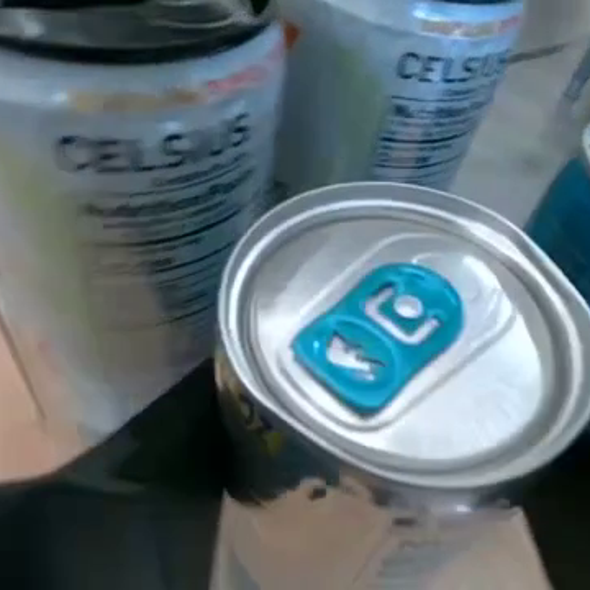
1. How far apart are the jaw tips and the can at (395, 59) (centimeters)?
6.6 centimeters
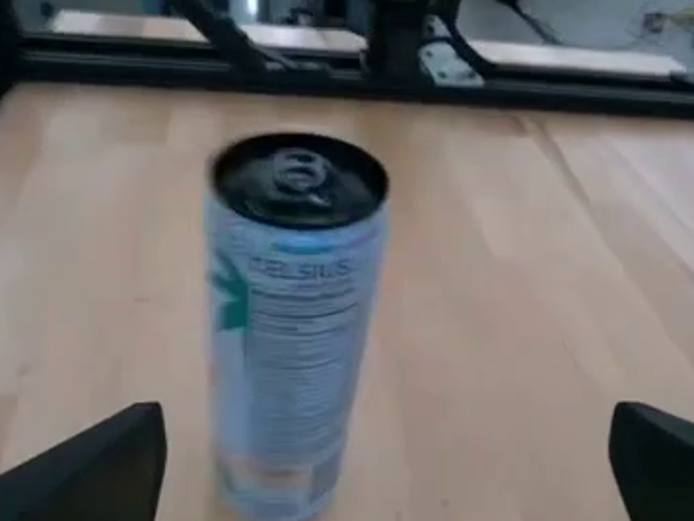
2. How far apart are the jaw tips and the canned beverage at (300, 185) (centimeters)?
9.6 centimeters
